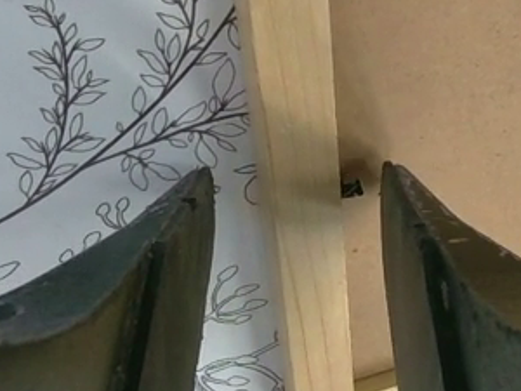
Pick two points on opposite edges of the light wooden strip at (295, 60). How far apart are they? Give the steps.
Actual size ≈ 1.6 cm
Edge pixels: (247, 64), (330, 58)
Apparent size = √((330 − 247)² + (64 − 58)²) = 83 px
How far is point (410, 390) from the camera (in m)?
0.10
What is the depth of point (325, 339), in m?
0.16
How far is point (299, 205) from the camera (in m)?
0.14
